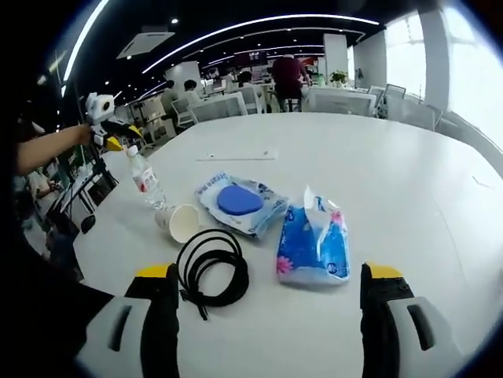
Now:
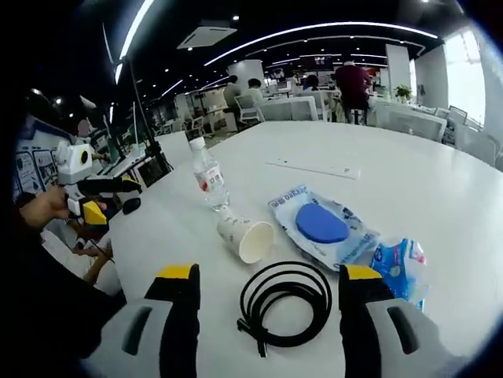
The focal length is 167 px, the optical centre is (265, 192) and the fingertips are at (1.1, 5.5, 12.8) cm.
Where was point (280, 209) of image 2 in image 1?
[204, 195]
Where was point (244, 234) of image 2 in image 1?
[171, 215]
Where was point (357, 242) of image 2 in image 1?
[269, 209]
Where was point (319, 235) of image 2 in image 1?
[236, 209]
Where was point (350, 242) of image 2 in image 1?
[263, 210]
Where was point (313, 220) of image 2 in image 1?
[232, 198]
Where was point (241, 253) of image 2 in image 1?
[173, 233]
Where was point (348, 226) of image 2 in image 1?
[262, 198]
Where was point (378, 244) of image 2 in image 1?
[288, 207]
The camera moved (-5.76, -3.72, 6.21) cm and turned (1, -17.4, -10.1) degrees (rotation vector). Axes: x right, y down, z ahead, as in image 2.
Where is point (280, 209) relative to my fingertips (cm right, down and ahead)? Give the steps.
Same point in image 1: (204, 195)
Lens distortion: too large to triangulate
Depth ≈ 34.8 cm
Right of the camera = (x − centre x) × depth / focal length = (280 − 265) × 34.8 / 167 = 3.1 cm
Down from the camera = (y − centre y) × depth / focal length = (209 − 192) × 34.8 / 167 = 3.5 cm
Offset = (right, down, depth) − fingertips = (3.1, 3.5, 34.8) − (1.1, 5.5, 12.8) = (2.0, -2.0, 22.0) cm
Would closing now pinch that exact spot? no
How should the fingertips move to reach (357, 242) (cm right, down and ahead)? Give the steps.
Same point in image 1: (269, 209)
Lens distortion: too large to triangulate
Depth ≈ 24.3 cm
Right of the camera ≈ 15.5 cm
Down from the camera ≈ 8.3 cm
Offset = (right, down, depth) − fingertips = (15.5, 8.3, 24.3) − (1.1, 5.5, 12.8) = (14.4, 2.8, 11.5) cm
Would closing now pinch that exact spot? no
